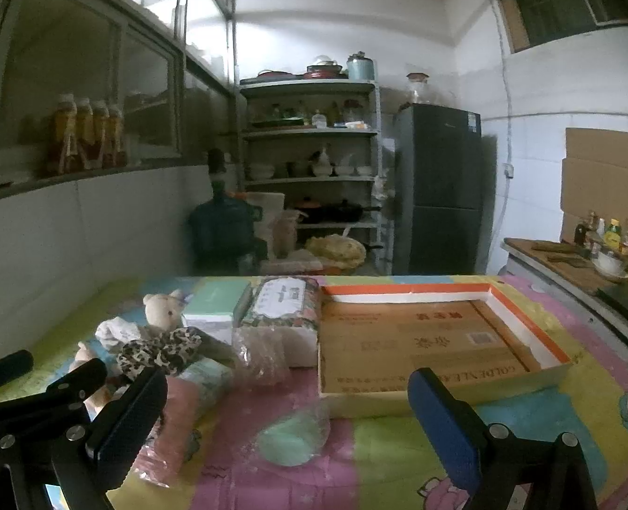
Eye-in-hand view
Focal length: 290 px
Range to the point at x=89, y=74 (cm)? 47.1
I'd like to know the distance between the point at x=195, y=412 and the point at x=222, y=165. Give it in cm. 101.8
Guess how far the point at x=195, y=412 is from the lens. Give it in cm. 20.0
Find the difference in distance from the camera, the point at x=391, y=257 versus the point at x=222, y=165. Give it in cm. 132.0
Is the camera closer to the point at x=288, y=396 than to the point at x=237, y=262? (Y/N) Y
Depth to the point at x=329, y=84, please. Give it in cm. 186.6
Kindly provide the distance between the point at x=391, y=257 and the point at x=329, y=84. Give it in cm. 146.0
